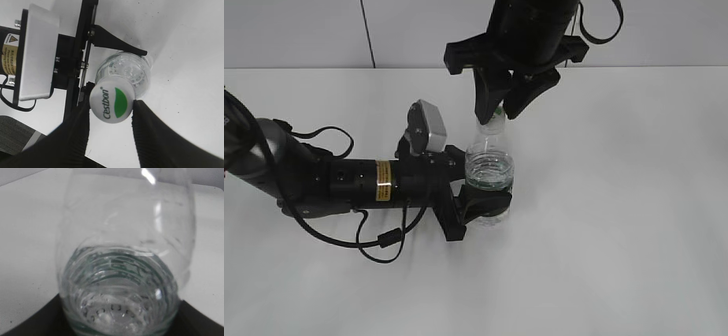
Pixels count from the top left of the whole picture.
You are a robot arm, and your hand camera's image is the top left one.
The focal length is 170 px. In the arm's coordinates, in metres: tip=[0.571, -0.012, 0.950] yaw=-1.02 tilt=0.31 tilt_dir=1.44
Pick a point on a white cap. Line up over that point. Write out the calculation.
White cap: at (112, 100)
Where the gripper would land: (111, 113)
Gap right in the picture ≈ 0.001 m
Gap up in the picture ≈ 0.012 m
Picture right, in the arm's axes = (cos(yaw), sin(yaw)) = (cos(-1.02), sin(-1.02)) = (0.523, -0.852)
Picture up, in the arm's axes = (-sin(yaw), cos(yaw)) = (0.852, 0.523)
Move = gap right * picture right + gap up * picture up = 0.001 * (0.523, -0.852) + 0.012 * (0.852, 0.523) = (0.011, 0.005) m
Target = tip + move = (0.571, -0.012) + (0.011, 0.005) = (0.582, -0.007) m
Length of the move = sqrt(0.011^2 + 0.005^2) = 0.012 m
Lined up before the move (within 0.02 m)? 0.012 < 0.02, so yes
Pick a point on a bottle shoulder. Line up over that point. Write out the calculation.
Bottle shoulder: at (131, 71)
Where the gripper would land: (111, 113)
Gap right in the picture ≈ 0.007 m
Gap up in the picture ≈ 0.018 m
Picture right, in the arm's axes = (cos(yaw), sin(yaw)) = (cos(-1.02), sin(-1.02)) = (0.523, -0.852)
Picture up, in the arm's axes = (-sin(yaw), cos(yaw)) = (0.852, 0.523)
Move = gap right * picture right + gap up * picture up = 0.007 * (0.523, -0.852) + 0.018 * (0.852, 0.523) = (0.019, 0.003) m
Target = tip + move = (0.571, -0.012) + (0.019, 0.003) = (0.590, -0.009) m
Length of the move = sqrt(0.019^2 + 0.003^2) = 0.019 m
Lined up before the move (within 0.02 m)? 0.019 < 0.02, so yes
